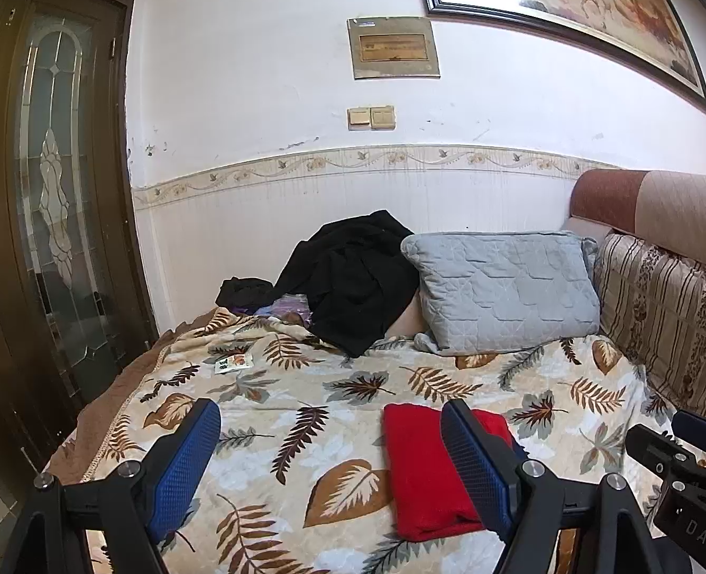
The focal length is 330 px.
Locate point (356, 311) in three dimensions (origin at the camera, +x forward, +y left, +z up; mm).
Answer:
(898, -10, -69)

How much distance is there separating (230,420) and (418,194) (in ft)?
3.211

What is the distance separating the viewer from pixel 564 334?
30.67 inches

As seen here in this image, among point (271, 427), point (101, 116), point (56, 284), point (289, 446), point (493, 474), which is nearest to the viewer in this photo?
point (493, 474)

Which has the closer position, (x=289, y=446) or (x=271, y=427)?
(x=289, y=446)

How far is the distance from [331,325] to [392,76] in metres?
0.952

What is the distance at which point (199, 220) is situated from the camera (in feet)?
4.118

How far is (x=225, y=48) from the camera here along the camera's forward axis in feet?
3.390

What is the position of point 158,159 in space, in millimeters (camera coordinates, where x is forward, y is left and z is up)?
(1189, 856, 598)

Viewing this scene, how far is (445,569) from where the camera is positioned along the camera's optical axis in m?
0.277

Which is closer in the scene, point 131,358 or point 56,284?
point 56,284

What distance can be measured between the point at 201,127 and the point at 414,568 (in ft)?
4.978

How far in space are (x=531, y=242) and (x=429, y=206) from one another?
419 mm

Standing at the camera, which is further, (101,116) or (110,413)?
(101,116)

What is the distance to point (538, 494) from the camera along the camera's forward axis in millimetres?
61

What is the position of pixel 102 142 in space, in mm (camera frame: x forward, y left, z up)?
(941, 1007, 631)

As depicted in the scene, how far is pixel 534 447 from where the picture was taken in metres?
0.468

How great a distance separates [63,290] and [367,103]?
1.299m

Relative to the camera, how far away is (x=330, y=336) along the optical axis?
2.897ft

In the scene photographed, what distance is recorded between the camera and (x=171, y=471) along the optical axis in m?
0.068

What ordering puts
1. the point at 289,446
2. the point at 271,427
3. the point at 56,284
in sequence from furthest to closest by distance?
the point at 56,284
the point at 271,427
the point at 289,446

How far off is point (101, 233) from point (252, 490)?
3.817 feet

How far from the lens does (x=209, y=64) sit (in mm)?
1055
